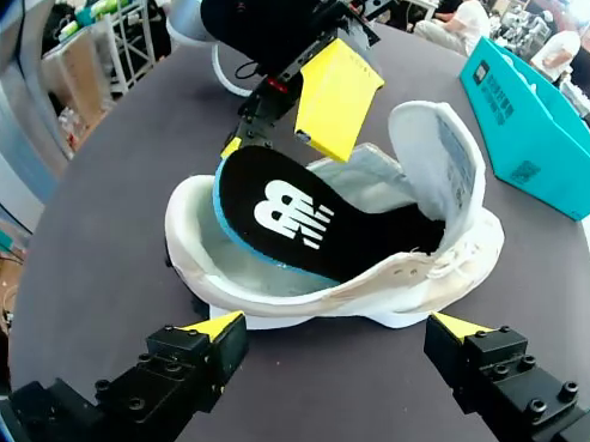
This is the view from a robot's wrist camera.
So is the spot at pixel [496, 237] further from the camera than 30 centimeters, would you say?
no
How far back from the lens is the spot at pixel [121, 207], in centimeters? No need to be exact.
The spot at pixel [121, 207] sits about 24 centimeters away.
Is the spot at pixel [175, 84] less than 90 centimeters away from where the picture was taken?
yes
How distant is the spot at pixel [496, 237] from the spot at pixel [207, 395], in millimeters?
Just about 240 millimeters.
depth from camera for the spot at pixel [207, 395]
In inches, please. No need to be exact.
The camera is 3 inches from the spot at pixel [207, 395].
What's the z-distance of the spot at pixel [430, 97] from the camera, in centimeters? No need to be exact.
Somewhere near 38 centimeters.
